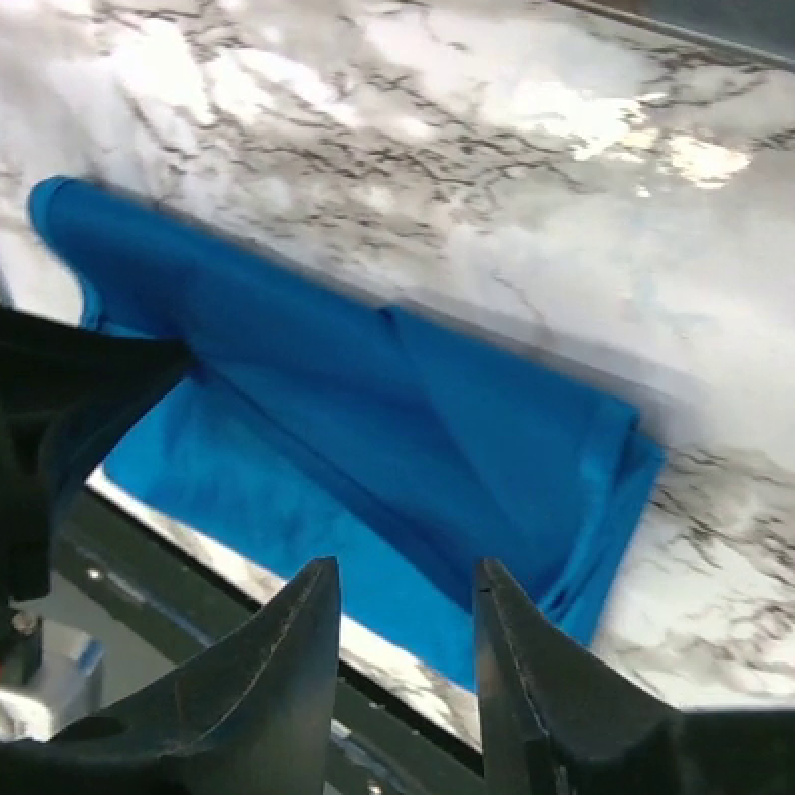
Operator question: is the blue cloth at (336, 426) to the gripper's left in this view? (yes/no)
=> Yes
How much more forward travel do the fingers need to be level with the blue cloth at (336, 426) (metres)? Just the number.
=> 0.106
